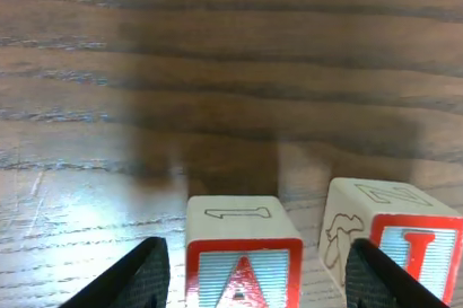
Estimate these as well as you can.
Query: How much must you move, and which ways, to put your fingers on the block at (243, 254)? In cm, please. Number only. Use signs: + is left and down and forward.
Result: (0.2, -0.5, -0.4)
